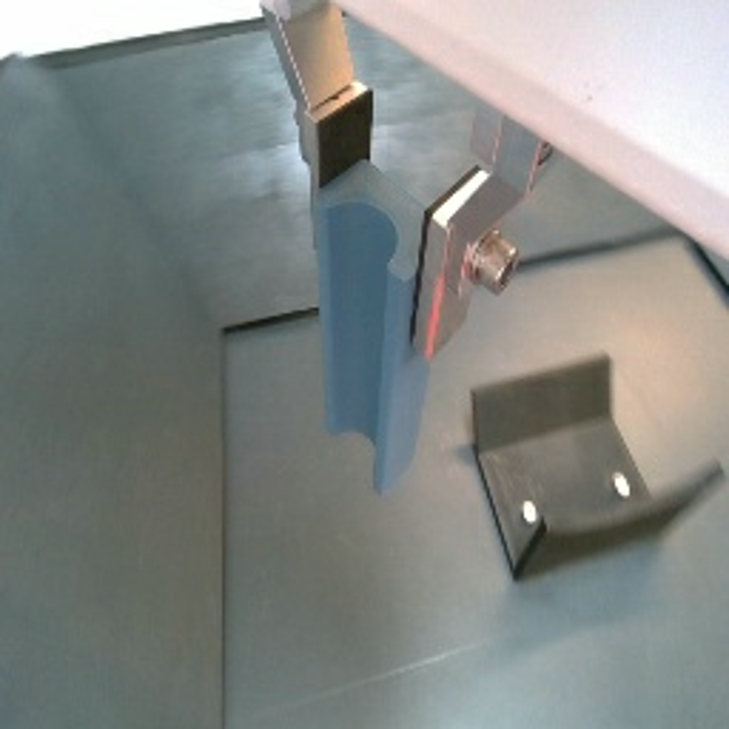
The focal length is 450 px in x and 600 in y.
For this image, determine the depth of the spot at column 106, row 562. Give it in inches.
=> approx. 10.4 inches
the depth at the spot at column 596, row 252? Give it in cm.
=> approx. 47.1 centimeters
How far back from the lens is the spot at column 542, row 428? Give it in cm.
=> approx. 36.3 centimeters
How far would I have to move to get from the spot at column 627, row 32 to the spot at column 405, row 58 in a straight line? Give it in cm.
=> approx. 40.5 centimeters
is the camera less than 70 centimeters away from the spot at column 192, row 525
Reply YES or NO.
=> YES
